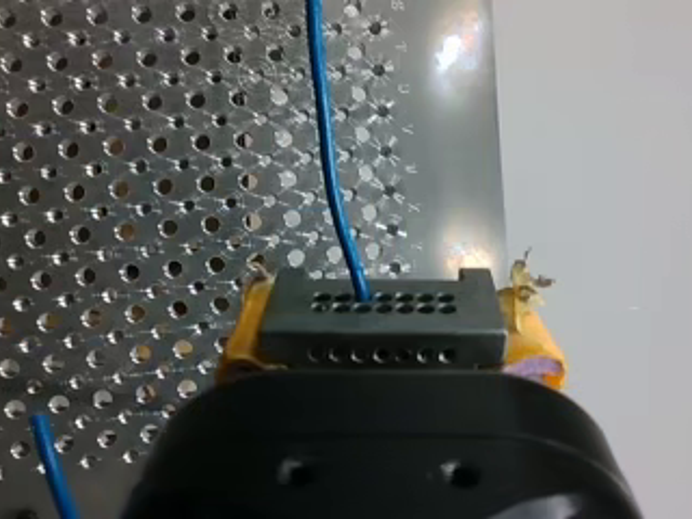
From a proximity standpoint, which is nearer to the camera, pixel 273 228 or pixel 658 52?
pixel 273 228

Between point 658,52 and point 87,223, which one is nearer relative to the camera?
point 87,223

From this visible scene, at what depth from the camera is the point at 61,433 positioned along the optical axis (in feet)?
1.060

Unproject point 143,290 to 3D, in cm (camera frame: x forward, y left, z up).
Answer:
(32.3, 9.9, -1.5)

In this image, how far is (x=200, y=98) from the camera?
1.057 ft

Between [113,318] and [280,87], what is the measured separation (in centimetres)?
14.0

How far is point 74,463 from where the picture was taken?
325mm

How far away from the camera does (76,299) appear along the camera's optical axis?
1.049ft

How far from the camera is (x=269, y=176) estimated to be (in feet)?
1.070

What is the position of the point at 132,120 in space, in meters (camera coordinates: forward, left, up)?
(0.319, 0.102, 0.067)

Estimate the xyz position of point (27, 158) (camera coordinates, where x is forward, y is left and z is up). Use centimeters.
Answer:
(31.6, 15.0, 4.7)

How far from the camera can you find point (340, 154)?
332 millimetres

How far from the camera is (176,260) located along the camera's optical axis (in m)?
0.324

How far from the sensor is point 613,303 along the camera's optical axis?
36.5 cm

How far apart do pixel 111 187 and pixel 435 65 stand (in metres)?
0.172

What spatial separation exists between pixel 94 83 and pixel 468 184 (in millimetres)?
189

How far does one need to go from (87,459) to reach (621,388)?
0.962 ft

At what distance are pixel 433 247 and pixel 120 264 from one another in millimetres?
157

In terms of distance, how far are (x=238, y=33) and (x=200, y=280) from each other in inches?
4.79

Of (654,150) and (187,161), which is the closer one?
(187,161)

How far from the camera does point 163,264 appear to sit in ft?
1.060
